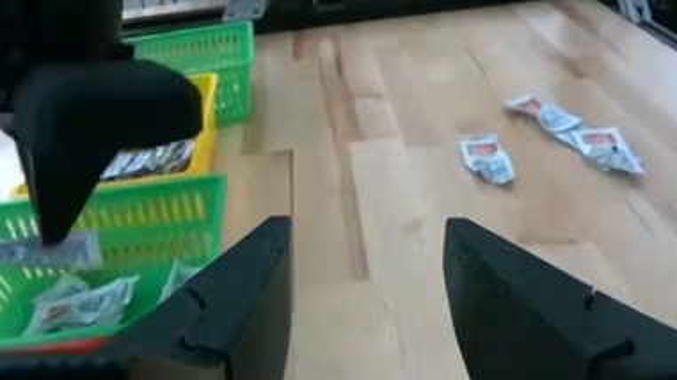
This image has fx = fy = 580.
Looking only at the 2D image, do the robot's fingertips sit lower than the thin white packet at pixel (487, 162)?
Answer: yes
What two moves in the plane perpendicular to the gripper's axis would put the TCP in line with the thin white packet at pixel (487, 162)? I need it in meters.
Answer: right 0.110 m, down 0.100 m
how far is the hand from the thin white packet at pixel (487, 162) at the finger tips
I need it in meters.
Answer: around 0.323 m
